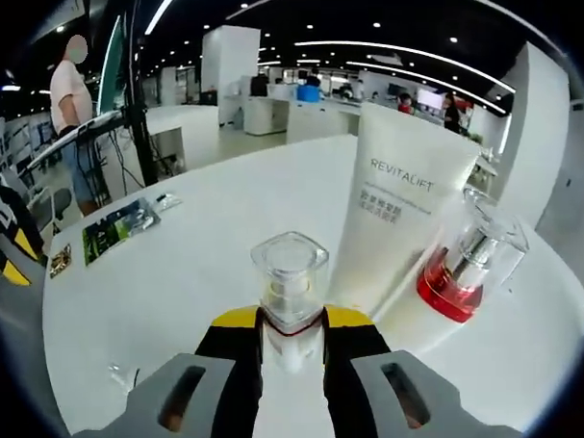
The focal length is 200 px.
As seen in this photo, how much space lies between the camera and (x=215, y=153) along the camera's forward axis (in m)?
1.87

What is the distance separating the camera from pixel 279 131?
3629 millimetres

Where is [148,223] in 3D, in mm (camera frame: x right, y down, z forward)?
(-232, 8, 270)

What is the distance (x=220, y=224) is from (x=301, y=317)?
0.759 feet

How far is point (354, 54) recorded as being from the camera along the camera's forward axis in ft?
13.04

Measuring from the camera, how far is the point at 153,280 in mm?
194

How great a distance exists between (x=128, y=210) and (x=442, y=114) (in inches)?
191.61

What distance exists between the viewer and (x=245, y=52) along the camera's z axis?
10.597ft

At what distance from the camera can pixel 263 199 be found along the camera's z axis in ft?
1.16

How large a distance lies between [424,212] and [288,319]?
8.0cm

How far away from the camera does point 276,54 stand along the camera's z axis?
4.31 m

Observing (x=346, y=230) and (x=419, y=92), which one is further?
(x=419, y=92)

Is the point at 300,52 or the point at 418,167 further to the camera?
the point at 300,52

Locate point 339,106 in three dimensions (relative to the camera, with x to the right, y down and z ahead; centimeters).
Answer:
(69.0, -164.8, 259.8)

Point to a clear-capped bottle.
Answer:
(291,285)

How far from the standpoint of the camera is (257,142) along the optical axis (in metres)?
3.07

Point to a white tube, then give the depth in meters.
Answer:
[393,209], 0.088 meters

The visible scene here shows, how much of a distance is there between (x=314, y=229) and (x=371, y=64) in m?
6.12

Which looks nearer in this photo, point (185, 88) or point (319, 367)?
point (319, 367)

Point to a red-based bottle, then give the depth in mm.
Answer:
[461, 267], 64 mm
